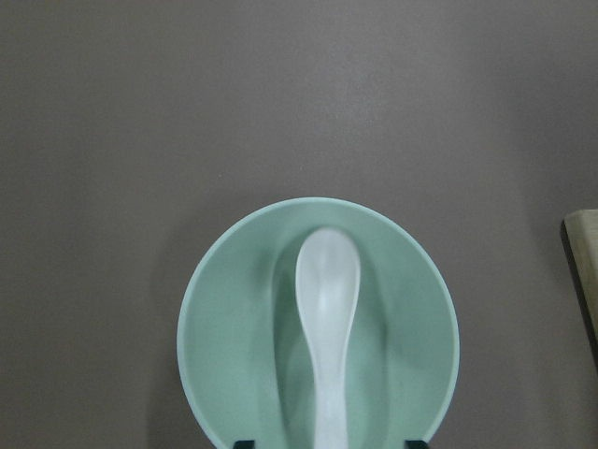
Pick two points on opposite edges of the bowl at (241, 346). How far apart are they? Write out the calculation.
True span ≈ 13.4 cm
Edges: (178, 323), (456, 323)
Apparent span = 456 − 178 = 278 px
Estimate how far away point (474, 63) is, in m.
0.335
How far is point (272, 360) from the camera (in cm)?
24.4
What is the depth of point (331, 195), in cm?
28.7
